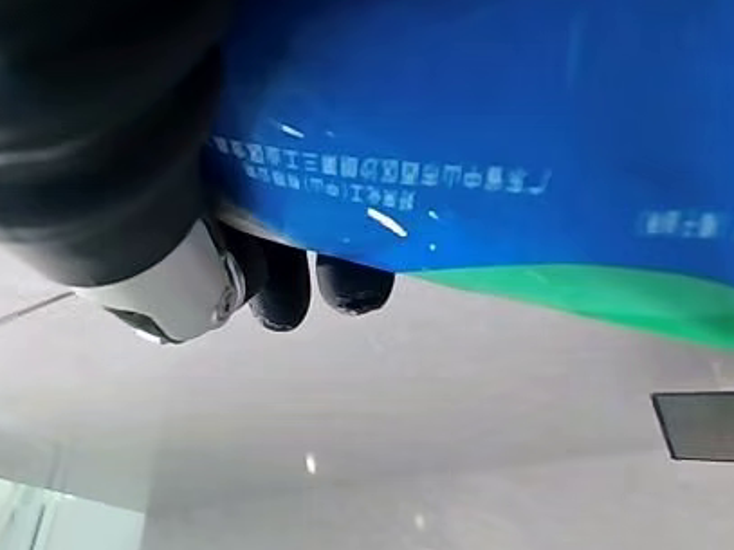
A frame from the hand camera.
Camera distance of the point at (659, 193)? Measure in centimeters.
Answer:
7.4 centimeters.
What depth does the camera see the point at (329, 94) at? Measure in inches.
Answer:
2.9 inches.
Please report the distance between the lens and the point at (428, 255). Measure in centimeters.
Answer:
8.8 centimeters.
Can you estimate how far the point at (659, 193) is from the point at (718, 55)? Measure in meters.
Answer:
0.016 meters.
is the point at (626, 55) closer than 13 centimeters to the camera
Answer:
Yes.
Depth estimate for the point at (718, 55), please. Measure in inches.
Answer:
2.6 inches.
